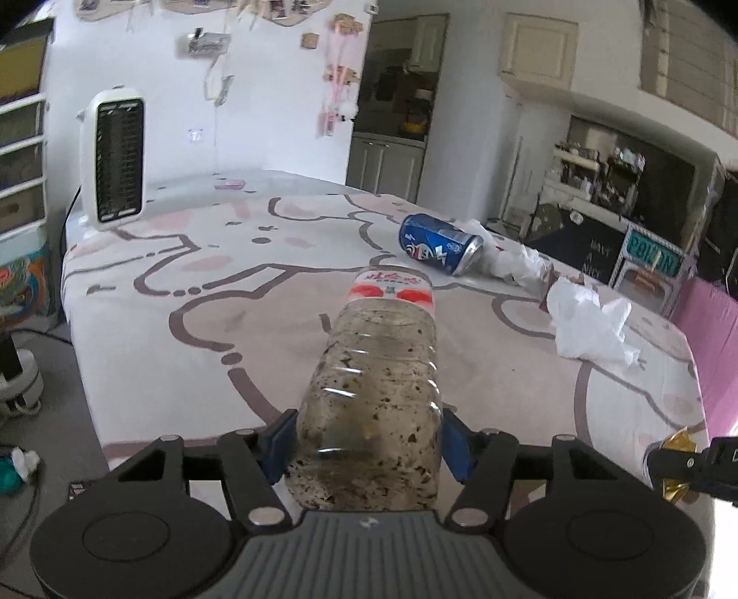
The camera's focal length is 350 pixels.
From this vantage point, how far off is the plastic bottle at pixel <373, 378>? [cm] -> Roughly 12.8 cm
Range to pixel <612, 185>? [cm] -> Roughly 154.1 cm
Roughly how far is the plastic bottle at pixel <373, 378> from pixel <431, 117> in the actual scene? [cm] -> Roughly 248.4 cm
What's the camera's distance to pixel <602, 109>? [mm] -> Roughly 1363 mm
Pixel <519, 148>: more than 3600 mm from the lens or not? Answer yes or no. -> No
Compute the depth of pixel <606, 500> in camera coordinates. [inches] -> Roughly 2.2 in
